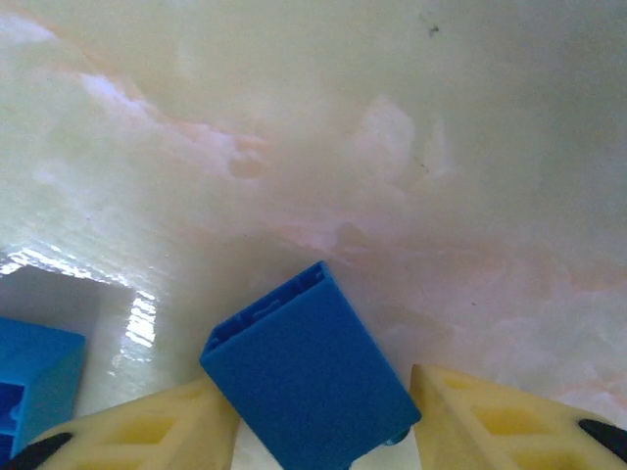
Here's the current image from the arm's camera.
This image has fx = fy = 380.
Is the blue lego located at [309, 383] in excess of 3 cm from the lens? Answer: Yes.
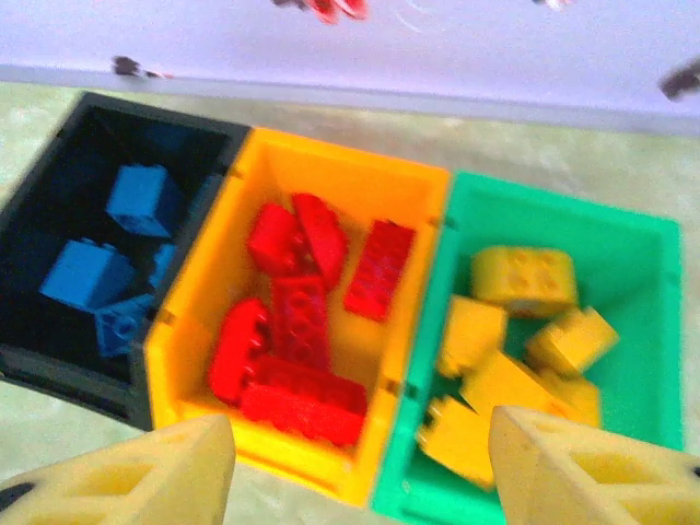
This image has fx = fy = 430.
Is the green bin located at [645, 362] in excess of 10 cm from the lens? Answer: Yes.
